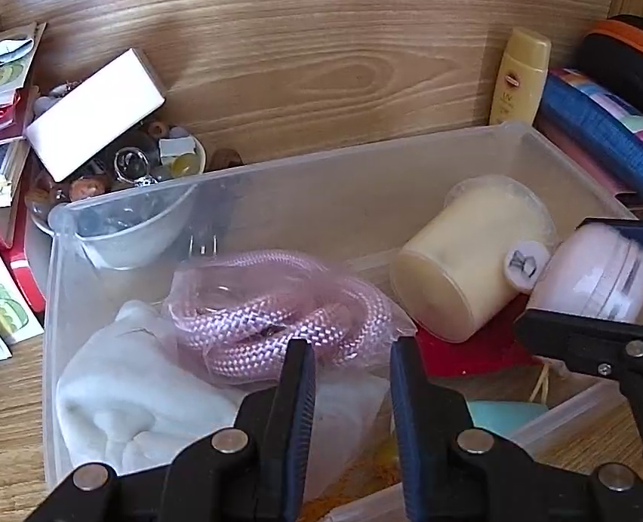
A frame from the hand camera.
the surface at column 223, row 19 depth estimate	0.262m
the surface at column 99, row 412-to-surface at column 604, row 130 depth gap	0.184m
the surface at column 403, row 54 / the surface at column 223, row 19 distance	0.143m
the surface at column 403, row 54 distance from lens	0.328m
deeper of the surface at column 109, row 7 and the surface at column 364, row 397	The surface at column 109, row 7
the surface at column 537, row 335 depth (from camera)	0.151m
